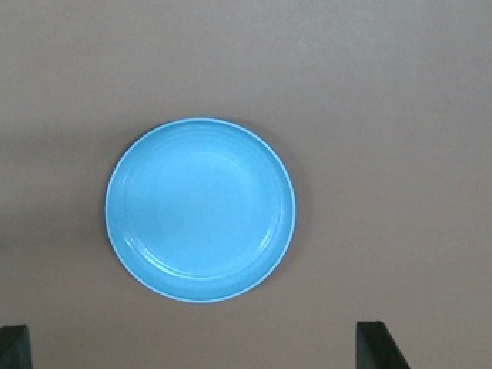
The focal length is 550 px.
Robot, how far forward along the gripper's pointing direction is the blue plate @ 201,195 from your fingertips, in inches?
16.6 in.
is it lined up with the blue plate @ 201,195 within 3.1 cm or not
No.
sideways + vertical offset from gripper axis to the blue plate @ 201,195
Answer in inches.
0.7 in left and 2.3 in down.
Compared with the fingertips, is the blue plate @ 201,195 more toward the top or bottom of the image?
Top.
